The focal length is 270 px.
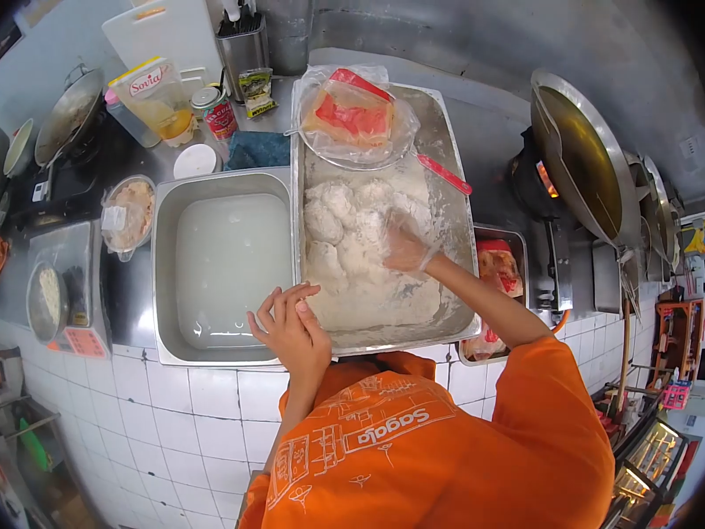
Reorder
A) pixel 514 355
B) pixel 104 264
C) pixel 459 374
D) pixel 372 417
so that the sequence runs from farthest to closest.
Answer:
pixel 459 374, pixel 104 264, pixel 514 355, pixel 372 417

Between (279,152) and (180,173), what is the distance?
0.239 metres

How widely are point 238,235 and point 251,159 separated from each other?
192mm

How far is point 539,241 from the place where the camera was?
0.678 metres

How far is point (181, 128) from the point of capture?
1.630ft

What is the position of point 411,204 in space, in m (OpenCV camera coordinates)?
(0.127, -0.128, 0.559)

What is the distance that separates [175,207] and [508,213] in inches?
33.19

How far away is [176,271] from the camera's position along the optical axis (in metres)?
0.437

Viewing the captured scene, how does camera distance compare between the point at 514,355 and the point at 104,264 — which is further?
the point at 104,264

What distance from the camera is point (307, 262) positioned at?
506 mm

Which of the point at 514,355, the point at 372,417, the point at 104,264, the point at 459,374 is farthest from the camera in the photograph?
the point at 459,374

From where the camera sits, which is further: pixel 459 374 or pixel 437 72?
pixel 459 374

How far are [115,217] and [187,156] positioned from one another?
0.713 ft

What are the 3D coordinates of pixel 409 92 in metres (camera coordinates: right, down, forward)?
(0.133, -0.387, 0.511)

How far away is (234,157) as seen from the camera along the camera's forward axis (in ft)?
1.731

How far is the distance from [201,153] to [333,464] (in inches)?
24.40

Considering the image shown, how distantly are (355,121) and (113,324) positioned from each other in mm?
702

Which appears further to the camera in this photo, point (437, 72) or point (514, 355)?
point (437, 72)

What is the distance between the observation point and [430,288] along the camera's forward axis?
1.897 feet

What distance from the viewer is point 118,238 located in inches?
15.98

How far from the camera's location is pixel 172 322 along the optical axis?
0.416 meters

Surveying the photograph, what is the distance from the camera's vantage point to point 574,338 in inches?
67.78

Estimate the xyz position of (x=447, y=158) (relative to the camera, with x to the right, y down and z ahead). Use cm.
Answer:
(19.9, -22.1, 50.9)
